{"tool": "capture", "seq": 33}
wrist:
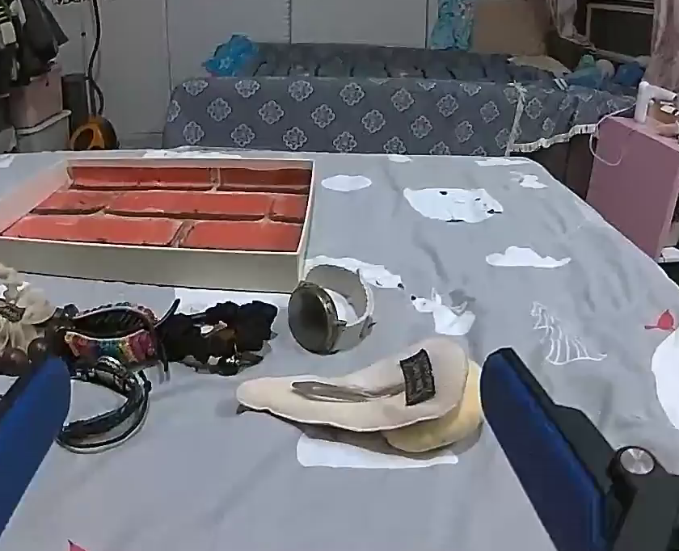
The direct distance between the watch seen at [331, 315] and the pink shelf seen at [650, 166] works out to 5.5ft.
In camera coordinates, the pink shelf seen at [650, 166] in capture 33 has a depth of 4.9ft.
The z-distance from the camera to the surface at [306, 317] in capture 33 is 1.1ft.
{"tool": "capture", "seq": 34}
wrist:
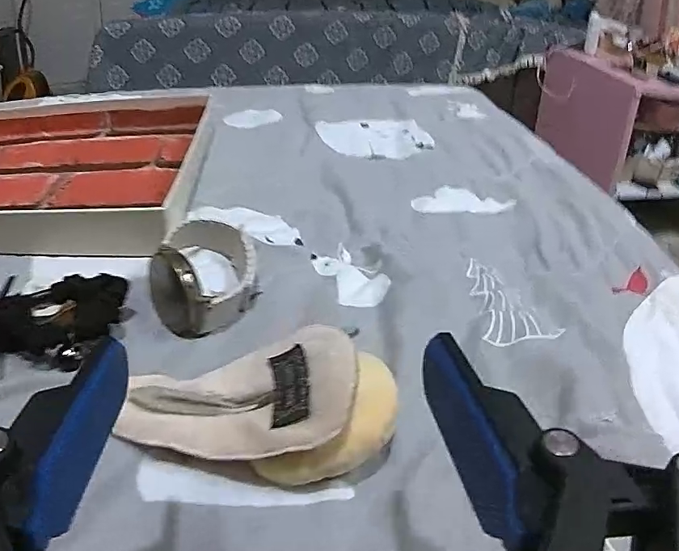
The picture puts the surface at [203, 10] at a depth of 7.8ft.
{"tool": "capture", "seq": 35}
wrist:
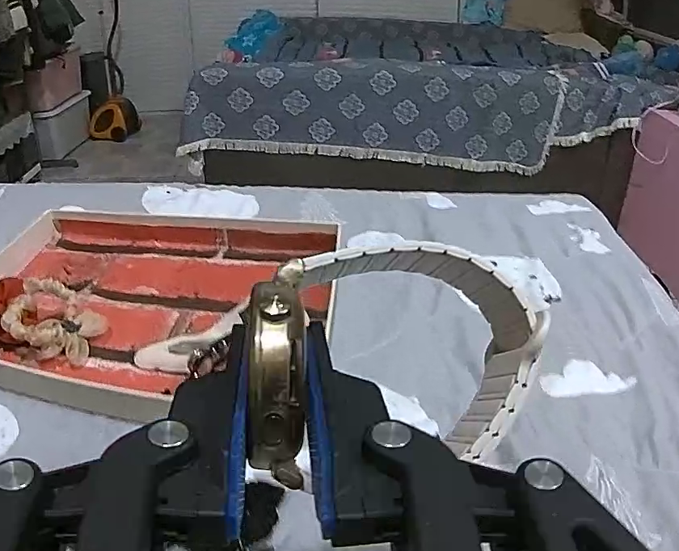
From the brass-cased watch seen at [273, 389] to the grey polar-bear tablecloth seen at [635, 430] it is 1.0ft.
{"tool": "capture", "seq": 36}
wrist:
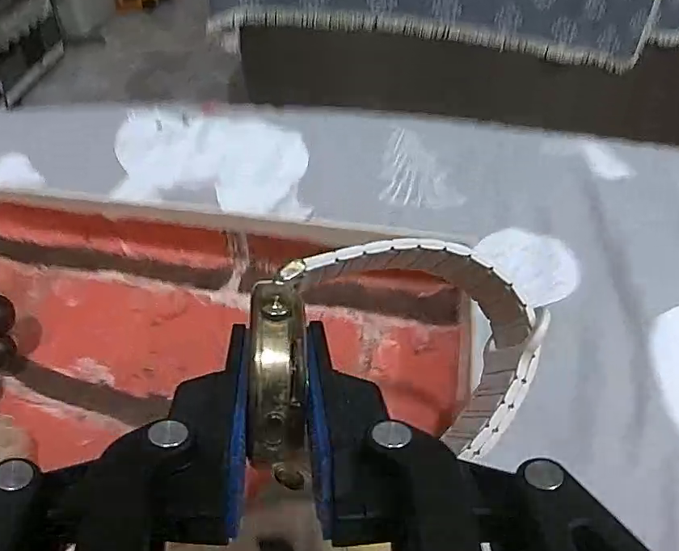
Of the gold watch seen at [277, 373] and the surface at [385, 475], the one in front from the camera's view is the surface at [385, 475].
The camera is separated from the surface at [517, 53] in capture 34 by 5.5ft.
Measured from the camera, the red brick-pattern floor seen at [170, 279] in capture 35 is 1.5ft away.
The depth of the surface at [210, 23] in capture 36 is 3.9ft.
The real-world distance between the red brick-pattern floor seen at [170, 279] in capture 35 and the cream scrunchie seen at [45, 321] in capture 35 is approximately 0.4ft.
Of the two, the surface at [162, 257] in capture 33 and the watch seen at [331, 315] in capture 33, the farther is the surface at [162, 257] in capture 33.
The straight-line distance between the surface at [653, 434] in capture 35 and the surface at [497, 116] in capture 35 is 4.8ft.
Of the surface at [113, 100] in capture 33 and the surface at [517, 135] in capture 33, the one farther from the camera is the surface at [113, 100] in capture 33.
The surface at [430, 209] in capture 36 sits 1.0ft from the camera.
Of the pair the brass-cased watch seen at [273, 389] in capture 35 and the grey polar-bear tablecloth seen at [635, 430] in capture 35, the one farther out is the grey polar-bear tablecloth.
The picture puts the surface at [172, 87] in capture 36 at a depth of 6.1ft.
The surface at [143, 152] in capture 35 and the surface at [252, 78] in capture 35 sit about 5.1ft from each other.
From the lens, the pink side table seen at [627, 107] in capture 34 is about 4.4ft away.
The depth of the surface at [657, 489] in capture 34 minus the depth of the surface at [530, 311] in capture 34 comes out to -0.6ft.
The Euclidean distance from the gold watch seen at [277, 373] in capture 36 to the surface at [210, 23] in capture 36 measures 4.4ft.
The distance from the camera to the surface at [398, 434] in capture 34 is 0.7ft.
